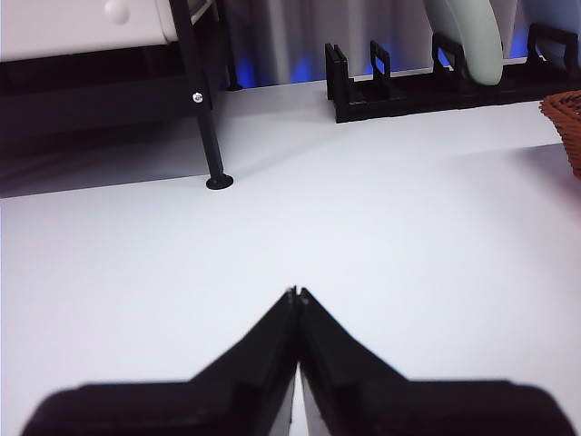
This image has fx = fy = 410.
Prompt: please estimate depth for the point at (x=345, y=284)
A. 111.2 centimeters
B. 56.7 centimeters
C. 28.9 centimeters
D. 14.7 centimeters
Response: C

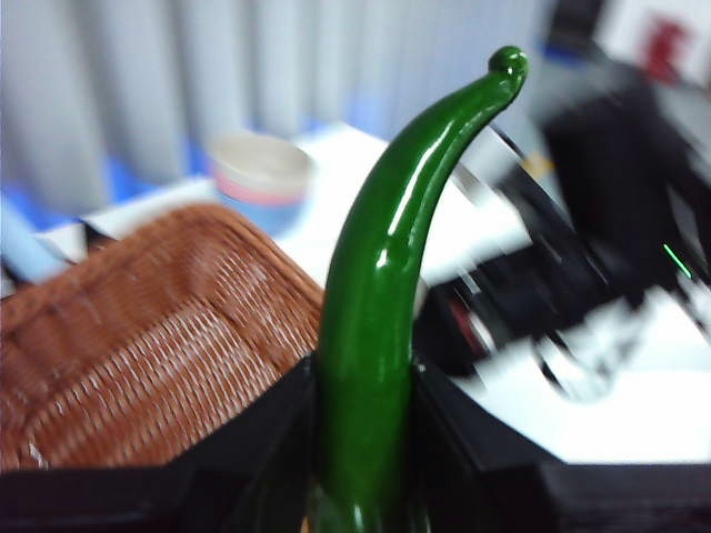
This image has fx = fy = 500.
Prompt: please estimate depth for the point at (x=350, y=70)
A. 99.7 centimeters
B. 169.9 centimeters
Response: A

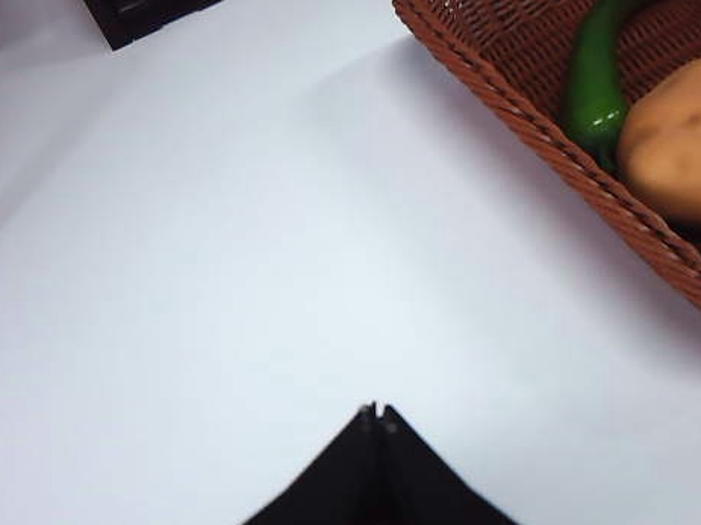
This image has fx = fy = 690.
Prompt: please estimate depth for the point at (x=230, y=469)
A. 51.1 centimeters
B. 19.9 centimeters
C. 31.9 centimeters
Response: C

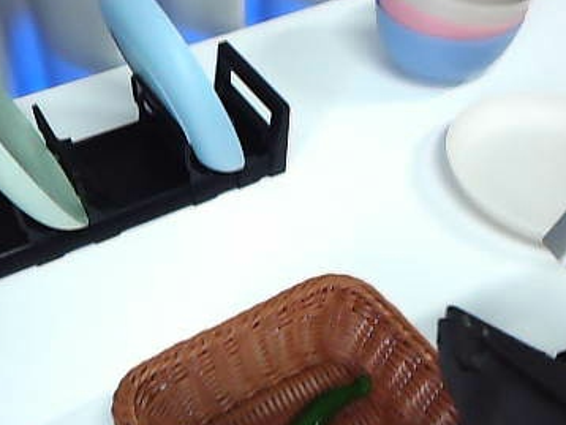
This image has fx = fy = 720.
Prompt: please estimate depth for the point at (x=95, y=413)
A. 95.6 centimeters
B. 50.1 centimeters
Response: B

